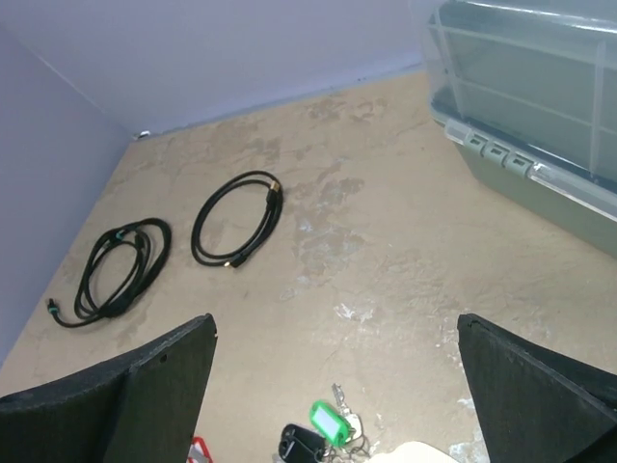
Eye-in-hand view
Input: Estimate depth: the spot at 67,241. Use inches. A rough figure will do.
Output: The camera is 33 in from the spot at 67,241.
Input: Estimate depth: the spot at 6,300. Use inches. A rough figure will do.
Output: The camera is 30 in from the spot at 6,300.
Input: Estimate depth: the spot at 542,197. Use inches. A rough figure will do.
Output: The camera is 12 in from the spot at 542,197.
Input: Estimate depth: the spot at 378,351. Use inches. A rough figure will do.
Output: The camera is 15 in from the spot at 378,351.
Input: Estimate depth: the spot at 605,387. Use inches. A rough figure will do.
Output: The camera is 3 in from the spot at 605,387.
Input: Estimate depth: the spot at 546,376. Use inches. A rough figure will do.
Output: The camera is 3 in from the spot at 546,376.
